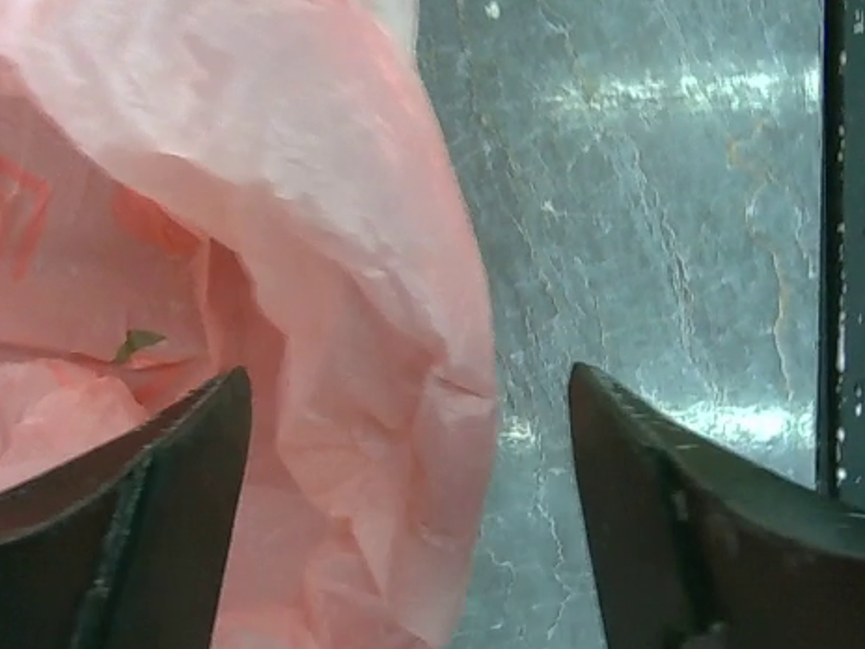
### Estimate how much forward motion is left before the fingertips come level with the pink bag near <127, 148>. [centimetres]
2.0 centimetres.

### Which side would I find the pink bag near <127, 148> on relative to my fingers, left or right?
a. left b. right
a.

